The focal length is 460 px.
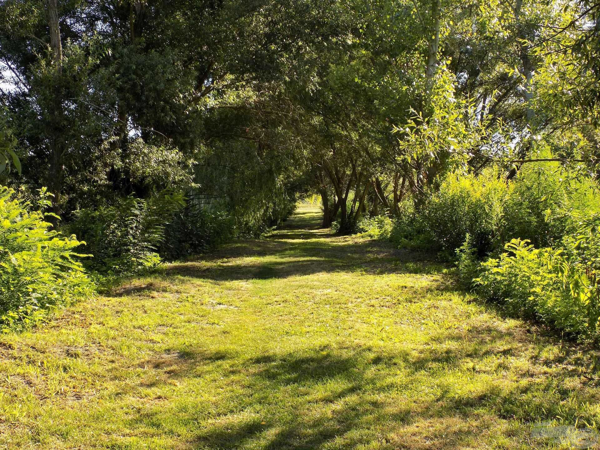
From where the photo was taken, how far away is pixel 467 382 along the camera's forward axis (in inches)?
183

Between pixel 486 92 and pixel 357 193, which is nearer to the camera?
pixel 486 92

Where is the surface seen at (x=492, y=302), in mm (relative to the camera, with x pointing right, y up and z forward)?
(3156, -1271, 7512)

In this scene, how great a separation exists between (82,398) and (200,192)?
13.1 metres

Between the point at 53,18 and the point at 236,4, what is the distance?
5636mm

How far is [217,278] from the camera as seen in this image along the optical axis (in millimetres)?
11148

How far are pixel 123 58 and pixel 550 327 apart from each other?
38.6 ft

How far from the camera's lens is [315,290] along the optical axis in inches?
375

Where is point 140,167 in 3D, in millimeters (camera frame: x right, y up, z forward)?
(-4295, 1561, 12305)

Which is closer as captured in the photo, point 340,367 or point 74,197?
point 340,367

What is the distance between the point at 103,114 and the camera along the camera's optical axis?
437 inches

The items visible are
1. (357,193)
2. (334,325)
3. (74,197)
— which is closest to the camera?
(334,325)

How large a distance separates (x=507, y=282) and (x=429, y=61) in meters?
10.0

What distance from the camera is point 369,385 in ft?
15.6

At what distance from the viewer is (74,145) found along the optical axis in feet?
35.4

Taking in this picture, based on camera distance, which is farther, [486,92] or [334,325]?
[486,92]

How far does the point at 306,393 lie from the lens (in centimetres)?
463

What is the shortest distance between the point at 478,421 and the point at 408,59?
14959mm

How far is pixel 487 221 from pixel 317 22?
961 cm

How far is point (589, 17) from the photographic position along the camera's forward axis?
4.01 metres

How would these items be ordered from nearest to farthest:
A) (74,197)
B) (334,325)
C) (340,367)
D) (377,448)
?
(377,448) → (340,367) → (334,325) → (74,197)

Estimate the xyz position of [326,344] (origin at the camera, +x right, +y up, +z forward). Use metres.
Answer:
(0.35, -1.59, 6.06)

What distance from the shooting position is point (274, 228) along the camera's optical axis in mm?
31328
